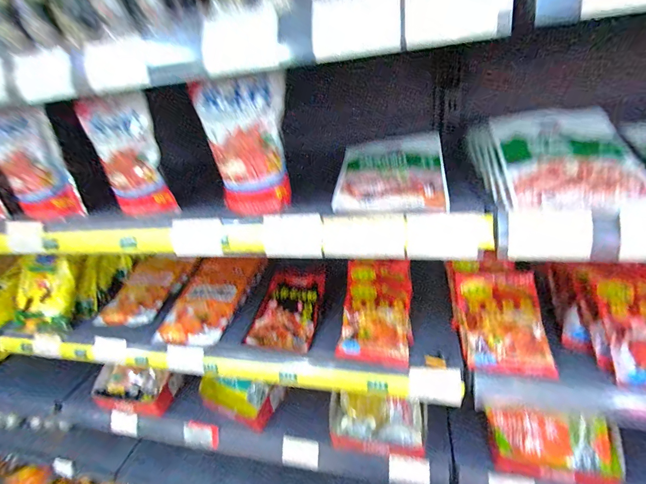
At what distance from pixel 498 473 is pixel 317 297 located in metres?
0.424

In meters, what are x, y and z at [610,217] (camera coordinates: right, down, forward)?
(0.271, -0.023, 0.295)

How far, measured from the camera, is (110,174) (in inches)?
16.49

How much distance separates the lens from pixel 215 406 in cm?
67.1

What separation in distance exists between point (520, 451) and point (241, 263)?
60.1cm

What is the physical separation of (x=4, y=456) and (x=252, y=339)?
1329 millimetres

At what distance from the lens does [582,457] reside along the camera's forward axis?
19.65 inches

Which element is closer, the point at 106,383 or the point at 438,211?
the point at 438,211

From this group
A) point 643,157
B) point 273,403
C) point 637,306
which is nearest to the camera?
point 643,157

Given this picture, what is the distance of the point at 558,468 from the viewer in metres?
0.503

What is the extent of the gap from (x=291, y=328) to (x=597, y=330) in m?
0.439

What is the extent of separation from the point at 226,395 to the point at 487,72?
2.440 ft

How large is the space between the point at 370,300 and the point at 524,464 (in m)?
0.366

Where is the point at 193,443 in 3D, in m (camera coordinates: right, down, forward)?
(-0.264, 0.410, 0.640)

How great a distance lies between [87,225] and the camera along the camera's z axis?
44.3 cm

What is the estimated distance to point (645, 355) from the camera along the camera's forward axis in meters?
0.387

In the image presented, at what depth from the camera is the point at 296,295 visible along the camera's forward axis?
1.930 feet

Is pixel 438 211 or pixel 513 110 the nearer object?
pixel 438 211

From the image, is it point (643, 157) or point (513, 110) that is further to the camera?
point (513, 110)

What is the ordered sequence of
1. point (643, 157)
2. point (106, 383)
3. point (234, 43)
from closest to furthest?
point (234, 43) < point (643, 157) < point (106, 383)

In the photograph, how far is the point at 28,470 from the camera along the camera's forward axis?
116.2 cm

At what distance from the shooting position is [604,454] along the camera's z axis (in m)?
0.496

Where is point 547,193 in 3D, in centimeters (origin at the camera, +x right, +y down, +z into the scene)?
(22.8, -4.9, 31.8)
